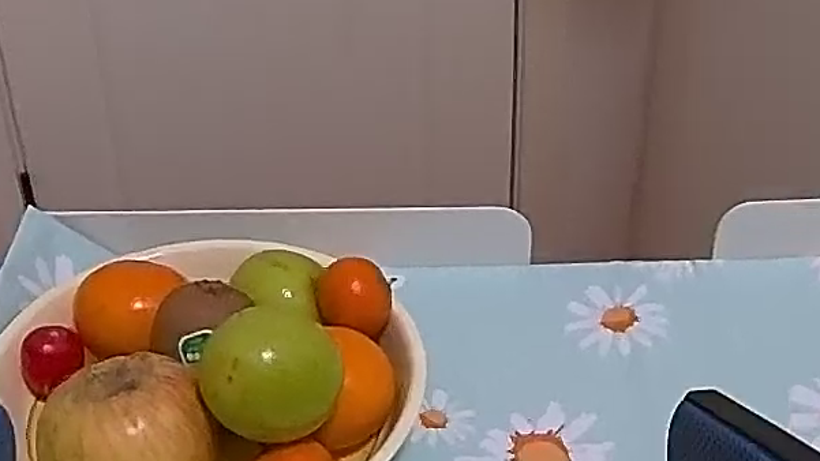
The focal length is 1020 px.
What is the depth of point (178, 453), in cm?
36.8
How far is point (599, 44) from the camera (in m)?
1.41
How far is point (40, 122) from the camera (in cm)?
151.6
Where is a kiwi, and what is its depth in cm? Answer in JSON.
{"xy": [183, 308], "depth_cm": 43.1}
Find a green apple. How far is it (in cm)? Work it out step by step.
Location: (273, 370)
Edge pixels: (203, 348), (336, 397)
Span in pixels = √((336 - 203)² + (397 - 348)²) = 142 px
True span ≈ 5.4 cm
Depth = focal length × true span / span in pixels = 1020 × 5.4 / 142 = 38.8 cm
